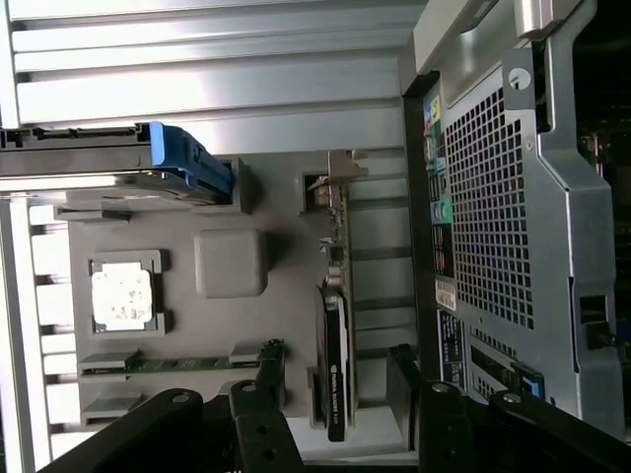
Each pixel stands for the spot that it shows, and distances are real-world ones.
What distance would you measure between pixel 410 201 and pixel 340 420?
0.159 m

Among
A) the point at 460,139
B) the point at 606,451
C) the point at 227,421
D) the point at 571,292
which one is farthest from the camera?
the point at 460,139

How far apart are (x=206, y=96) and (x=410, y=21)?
171mm

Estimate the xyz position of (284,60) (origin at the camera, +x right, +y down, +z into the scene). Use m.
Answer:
(-0.024, -0.142, 0.304)

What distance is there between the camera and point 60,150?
149 mm

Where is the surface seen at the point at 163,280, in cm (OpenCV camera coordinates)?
(-11.7, 3.0, 30.0)

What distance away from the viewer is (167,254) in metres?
0.300

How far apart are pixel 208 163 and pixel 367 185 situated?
0.469 ft

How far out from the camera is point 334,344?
22.8cm

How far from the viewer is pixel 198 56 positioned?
0.998 feet

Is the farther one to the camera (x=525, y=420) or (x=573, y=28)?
(x=573, y=28)

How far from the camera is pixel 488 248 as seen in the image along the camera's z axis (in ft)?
0.674

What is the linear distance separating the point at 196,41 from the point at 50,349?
10.72 inches

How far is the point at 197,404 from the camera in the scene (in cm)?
9.6

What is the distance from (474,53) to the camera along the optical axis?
205mm

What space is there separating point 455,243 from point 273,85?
184mm

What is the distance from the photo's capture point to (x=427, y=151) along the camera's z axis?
0.280 meters

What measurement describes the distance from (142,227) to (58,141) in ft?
0.507

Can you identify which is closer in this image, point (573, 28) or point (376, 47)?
point (573, 28)

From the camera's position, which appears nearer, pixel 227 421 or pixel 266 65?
pixel 227 421

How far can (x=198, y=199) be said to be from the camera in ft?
0.765

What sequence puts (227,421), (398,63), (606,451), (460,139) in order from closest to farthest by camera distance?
(606,451), (227,421), (460,139), (398,63)

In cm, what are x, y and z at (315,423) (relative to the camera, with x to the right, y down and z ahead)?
(0.0, 12.5, 26.6)
